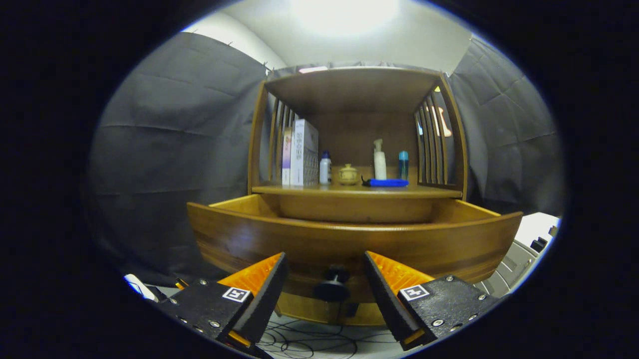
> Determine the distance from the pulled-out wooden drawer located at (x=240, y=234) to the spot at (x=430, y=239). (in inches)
8.6 inches.
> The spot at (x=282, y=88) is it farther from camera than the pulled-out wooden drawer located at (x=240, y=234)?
Yes.
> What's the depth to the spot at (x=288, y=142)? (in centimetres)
55.7 centimetres.
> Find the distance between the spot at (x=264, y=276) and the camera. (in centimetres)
9.8 centimetres.
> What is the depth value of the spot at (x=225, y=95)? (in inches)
32.0 inches.
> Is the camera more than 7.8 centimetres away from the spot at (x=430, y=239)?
Yes.
